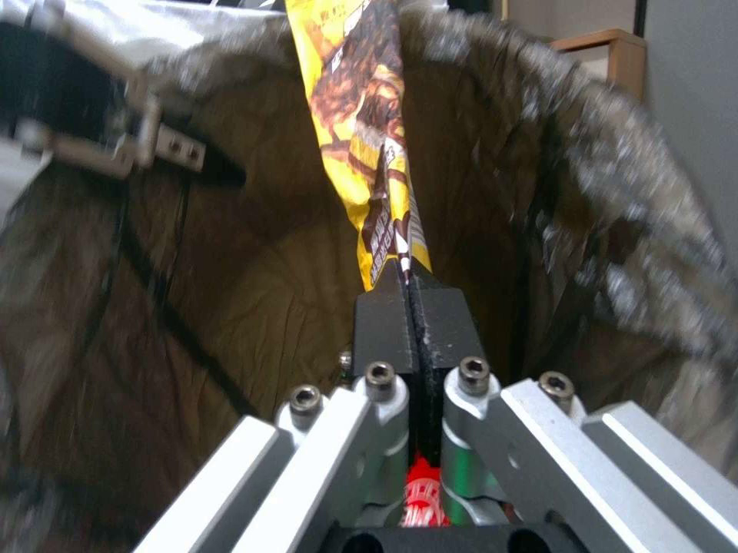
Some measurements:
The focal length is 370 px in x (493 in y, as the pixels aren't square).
Checking: how far is the surface at (691,55) from my camera right now in mm? Answer: 795
What distance is the surface at (668,103) from the camera at in mm? Answer: 833
How far does the camera sit from the surface at (127,30) in mm? Answer: 538
